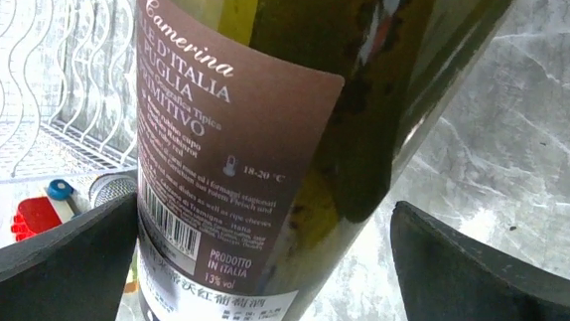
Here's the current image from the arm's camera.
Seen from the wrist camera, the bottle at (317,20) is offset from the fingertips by 0.5 in right.
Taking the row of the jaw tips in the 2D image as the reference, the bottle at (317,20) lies above it.
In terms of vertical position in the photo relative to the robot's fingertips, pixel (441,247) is further down.
